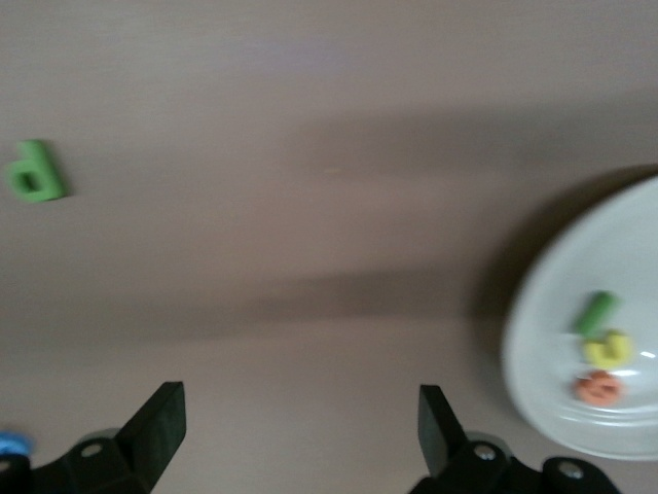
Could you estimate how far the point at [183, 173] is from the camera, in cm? 22.2
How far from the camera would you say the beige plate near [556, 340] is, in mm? 250
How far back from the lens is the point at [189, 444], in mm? 301
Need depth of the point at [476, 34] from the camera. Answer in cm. 19.3
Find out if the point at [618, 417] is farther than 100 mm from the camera Yes
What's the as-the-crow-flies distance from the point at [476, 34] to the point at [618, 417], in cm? 26.4
